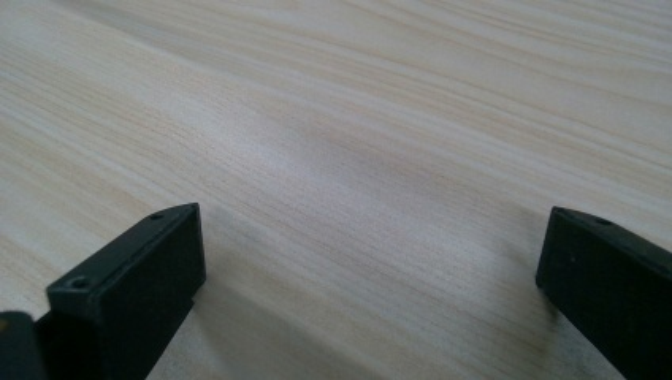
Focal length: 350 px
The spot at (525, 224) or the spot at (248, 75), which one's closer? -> the spot at (525, 224)
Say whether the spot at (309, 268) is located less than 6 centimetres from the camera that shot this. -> no
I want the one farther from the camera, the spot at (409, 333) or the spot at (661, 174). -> the spot at (661, 174)
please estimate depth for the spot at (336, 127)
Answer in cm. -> about 15.3 centimetres
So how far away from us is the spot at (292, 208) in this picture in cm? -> about 13.8 centimetres
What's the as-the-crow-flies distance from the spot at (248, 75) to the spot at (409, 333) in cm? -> about 13.5 centimetres
